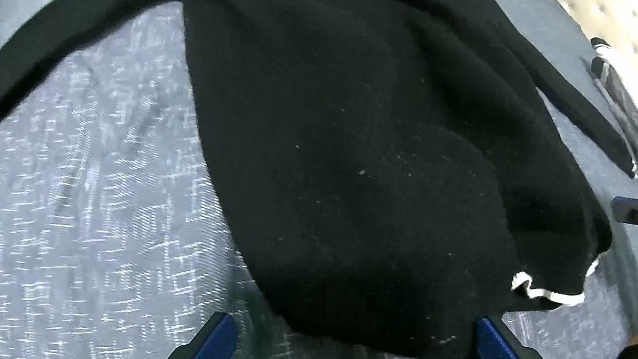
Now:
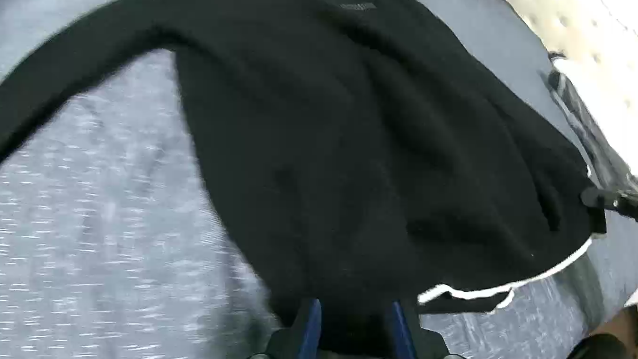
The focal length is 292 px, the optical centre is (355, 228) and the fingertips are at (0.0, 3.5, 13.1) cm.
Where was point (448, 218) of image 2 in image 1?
[523, 199]
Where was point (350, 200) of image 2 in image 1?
[399, 167]
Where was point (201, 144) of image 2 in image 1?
[204, 98]
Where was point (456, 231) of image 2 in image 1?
[526, 216]
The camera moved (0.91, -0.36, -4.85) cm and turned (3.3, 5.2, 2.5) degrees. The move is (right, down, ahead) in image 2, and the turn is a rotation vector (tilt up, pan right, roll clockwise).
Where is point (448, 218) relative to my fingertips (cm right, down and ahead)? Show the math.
In image 1: (523, 199)
Lens distortion: too large to triangulate
Estimated depth ≈ 22.2 cm
Right of the camera ≈ 7.4 cm
Down from the camera ≈ -0.7 cm
From the fingertips = (right, down, depth) - fingertips = (7.4, -0.7, 22.2) - (0.0, 3.5, 13.1) = (7.4, -4.2, 9.1) cm
Between the fingers? no
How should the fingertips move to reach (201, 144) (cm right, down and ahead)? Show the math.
In image 1: (204, 98)
Lens distortion: noticeable, but triangulation still works here
With the camera's turn undone = (204, 98) rotated by (-3.3, -5.2, -2.5) degrees = (167, 119)
Disparity in x = 167 - 201 = -34 px
Pixels from centre = 167 - 355 = -188 px
Depth = (focal length * move right - pixels from centre * move ahead) / disparity = (292 * 0.91 - (-188) * (-4.85)) / (-34) = (265.72 - 911.8) / (-34) = -646.08 / (-34) = 19.0 cm
Right of the camera ≈ -11.5 cm
Down from the camera ≈ -6.3 cm
From the fingertips = (right, down, depth) - fingertips = (-11.5, -6.3, 19.0) - (0.0, 3.5, 13.1) = (-11.5, -9.8, 5.9) cm
Between the fingers? no
